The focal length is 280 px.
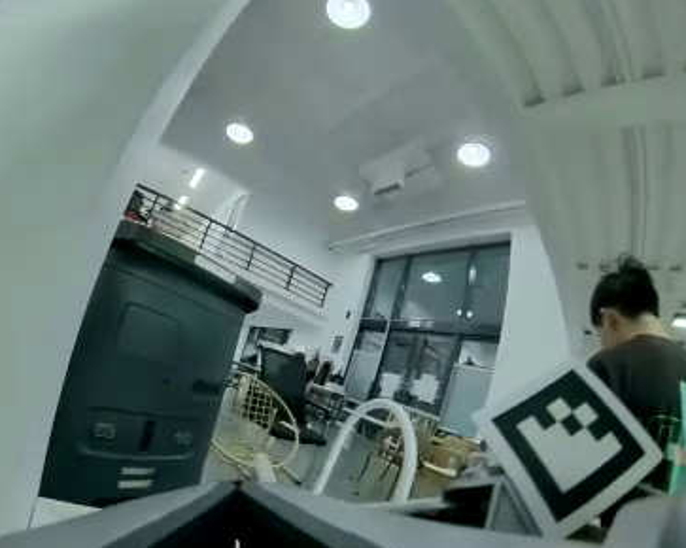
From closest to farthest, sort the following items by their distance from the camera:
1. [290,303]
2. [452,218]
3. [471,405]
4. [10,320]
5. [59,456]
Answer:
[10,320] < [59,456] < [471,405] < [452,218] < [290,303]

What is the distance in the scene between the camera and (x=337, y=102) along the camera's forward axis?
472.6 centimetres

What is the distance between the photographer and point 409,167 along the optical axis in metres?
5.626

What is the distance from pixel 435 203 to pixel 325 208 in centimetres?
238.1

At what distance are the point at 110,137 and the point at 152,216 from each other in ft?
19.419

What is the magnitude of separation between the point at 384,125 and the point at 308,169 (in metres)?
1.765

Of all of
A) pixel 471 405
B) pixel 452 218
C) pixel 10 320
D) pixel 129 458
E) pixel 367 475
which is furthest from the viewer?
pixel 452 218

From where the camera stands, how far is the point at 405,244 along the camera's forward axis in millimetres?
6675

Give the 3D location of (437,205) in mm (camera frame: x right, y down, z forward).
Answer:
(1917, -1398, 6161)

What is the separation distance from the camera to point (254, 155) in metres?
5.754

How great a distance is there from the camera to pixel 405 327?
6113mm

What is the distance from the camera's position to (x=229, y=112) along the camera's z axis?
15.892ft

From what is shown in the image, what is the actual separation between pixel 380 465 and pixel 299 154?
544.7 centimetres

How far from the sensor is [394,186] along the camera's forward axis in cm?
547.0

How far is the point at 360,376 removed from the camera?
6.151 m

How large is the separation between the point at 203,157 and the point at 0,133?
6.451 meters

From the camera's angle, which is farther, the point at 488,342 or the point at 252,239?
the point at 252,239

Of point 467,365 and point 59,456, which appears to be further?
point 467,365

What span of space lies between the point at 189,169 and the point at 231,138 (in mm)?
1133

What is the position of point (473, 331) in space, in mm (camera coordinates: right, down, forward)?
(2393, 943, 5304)

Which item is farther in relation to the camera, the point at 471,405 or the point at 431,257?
the point at 431,257

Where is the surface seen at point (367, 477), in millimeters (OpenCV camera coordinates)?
(395, 2054, 2603)

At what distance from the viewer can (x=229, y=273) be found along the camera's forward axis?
26.46 inches
